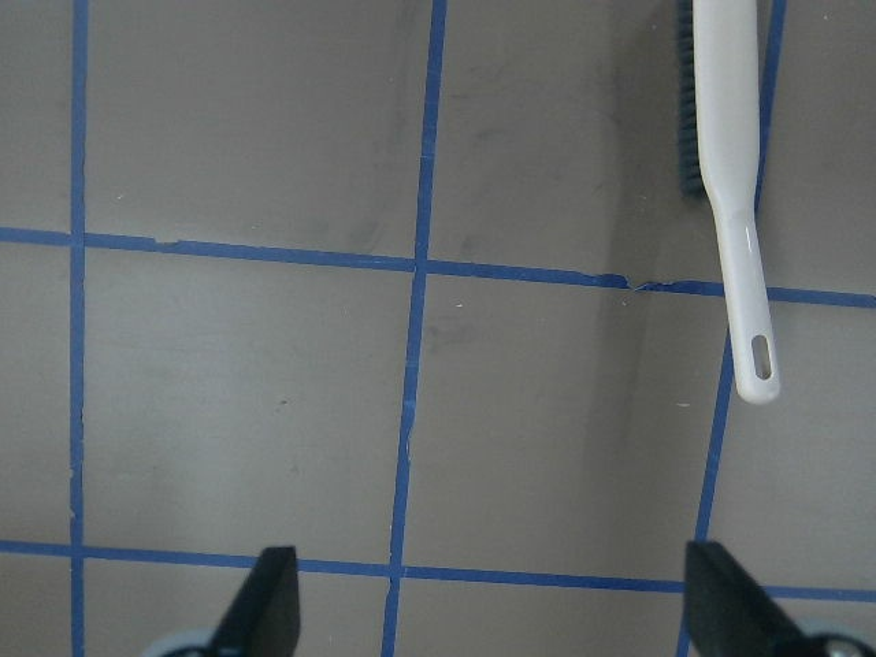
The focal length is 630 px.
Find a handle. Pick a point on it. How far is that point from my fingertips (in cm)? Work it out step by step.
Where the fingertips would meet: at (488, 562), depth ≈ 16.0 cm
Handle: at (756, 363), depth ≈ 39.7 cm
Forward = object depth - fingertip depth = 39.7 - 16.0 = 23.7 cm
Right of the fingertips ≈ 18.4 cm
Down from the fingertips ≈ -3.5 cm
Straight-line distance = √(forward² + right² + down²) = √(23.7² + 18.4² + (-3.5)²) = 30.2 cm
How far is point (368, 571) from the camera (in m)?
0.50
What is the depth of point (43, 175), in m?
0.44
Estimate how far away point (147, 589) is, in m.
0.49
